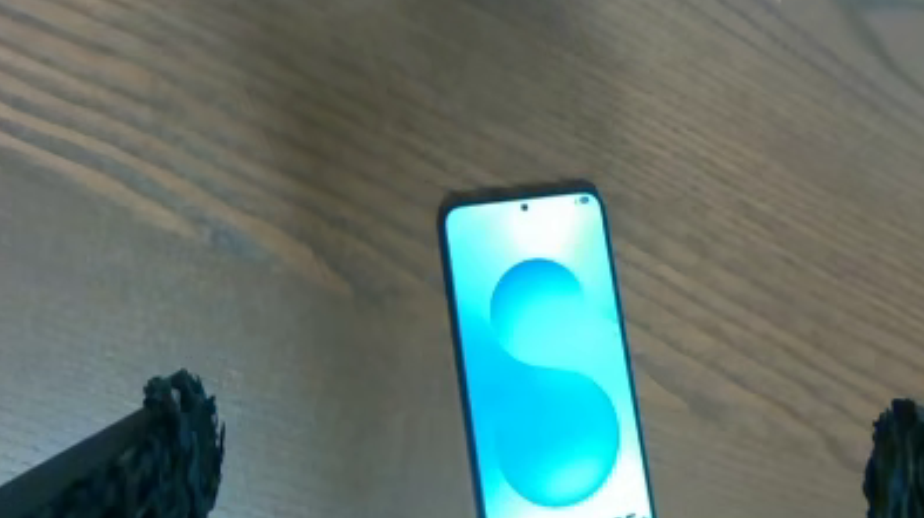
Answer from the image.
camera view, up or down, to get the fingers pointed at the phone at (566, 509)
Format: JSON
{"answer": "down"}

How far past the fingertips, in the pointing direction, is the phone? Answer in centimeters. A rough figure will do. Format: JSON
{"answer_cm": 15}

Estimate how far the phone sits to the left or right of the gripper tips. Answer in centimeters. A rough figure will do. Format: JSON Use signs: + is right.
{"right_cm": 1}

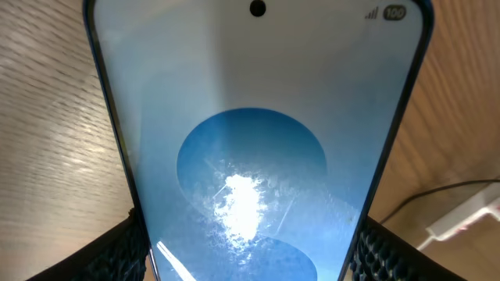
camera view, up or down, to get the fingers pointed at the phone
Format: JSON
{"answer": "up"}

